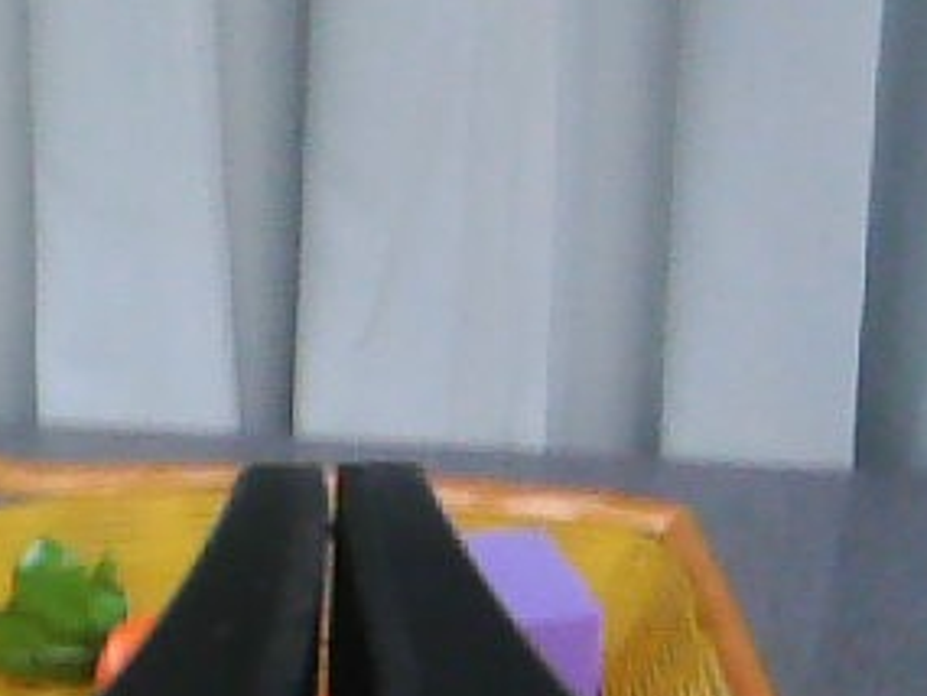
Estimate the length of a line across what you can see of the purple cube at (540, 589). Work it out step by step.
Actual size ≈ 6.1 cm
Edge pixels: (498, 530), (600, 673)
Size in the image = √((600 - 498)² + (673 - 530)²) = 176 px
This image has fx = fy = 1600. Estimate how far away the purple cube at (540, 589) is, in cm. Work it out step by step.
Distance = focal length × actual size / size in the image = 1600 × 6.1 / 176 = 55.5 cm
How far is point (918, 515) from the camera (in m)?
0.74
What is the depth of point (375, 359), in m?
0.79
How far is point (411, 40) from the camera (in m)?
0.73
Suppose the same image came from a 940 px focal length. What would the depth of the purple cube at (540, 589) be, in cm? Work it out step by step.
Distance = focal length × actual size / size in the image = 940 × 6.1 / 176 = 32.6 cm
